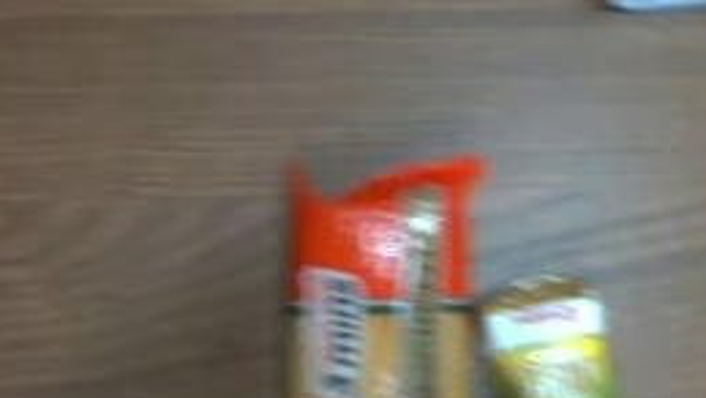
If you measured straight from the surface at <581, 173> to the surface at <650, 222> with a ruler, what would you get, in cm? No need to be exact. Return JSON.
Answer:
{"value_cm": 4}
Please verify whether the lens is less than 20 cm from the surface at <650, 222>. Return JSON.
Answer:
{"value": false}
Is distance camera to the surface at <472, 323> smaller than 78 cm? Return JSON.
Answer:
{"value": true}
